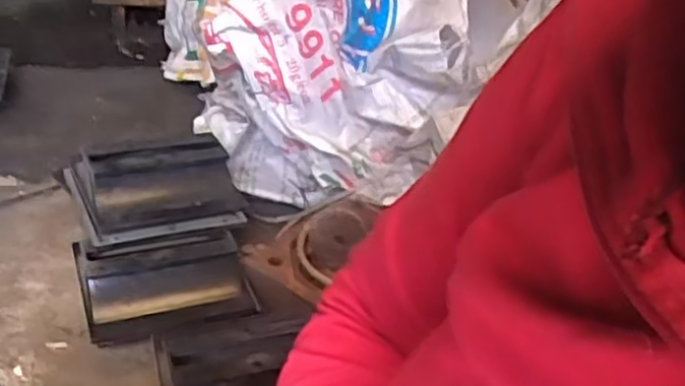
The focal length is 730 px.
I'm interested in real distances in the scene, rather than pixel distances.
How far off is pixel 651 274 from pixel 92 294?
37.32 inches

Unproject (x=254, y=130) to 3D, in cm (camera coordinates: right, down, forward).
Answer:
(-16.7, -11.8, 138.3)

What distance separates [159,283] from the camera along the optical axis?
1046 mm

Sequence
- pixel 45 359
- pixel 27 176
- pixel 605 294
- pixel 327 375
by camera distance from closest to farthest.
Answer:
1. pixel 605 294
2. pixel 327 375
3. pixel 45 359
4. pixel 27 176

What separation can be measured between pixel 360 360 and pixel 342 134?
87.9 centimetres

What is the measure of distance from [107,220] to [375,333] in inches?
30.29

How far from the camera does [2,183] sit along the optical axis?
140.6cm

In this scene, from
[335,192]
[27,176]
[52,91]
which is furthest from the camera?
[52,91]

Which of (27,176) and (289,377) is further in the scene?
(27,176)

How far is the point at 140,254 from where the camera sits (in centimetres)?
107.0

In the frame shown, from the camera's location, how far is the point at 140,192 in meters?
1.096

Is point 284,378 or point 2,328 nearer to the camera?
point 284,378

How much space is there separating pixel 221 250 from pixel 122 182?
0.591 ft

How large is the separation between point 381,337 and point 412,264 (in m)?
0.064

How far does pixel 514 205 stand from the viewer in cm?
24.3

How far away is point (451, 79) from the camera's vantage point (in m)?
1.117

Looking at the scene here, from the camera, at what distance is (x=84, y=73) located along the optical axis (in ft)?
5.921

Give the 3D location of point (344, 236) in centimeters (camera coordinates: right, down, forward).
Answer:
(0.4, 7.0, 116.0)

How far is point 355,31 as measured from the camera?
117.2 centimetres

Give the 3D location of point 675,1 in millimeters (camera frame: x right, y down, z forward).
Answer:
(90, -52, 196)

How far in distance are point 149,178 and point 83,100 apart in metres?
0.668

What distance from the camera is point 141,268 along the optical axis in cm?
105.8

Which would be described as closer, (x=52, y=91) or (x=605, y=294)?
(x=605, y=294)
